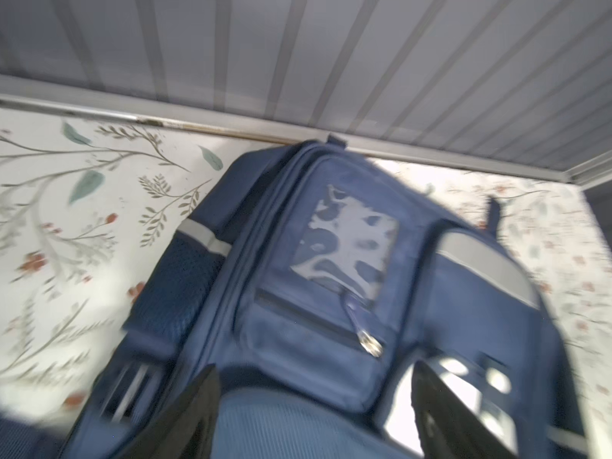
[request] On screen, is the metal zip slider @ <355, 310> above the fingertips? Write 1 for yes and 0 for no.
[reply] 1
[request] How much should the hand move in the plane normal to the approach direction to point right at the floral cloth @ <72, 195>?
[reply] left by 18.6 cm, up by 2.0 cm
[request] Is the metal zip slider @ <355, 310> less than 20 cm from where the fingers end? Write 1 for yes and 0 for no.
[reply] 1
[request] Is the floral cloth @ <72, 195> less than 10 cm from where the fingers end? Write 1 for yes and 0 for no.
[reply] 0
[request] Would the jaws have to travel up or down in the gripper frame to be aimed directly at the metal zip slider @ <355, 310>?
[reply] down
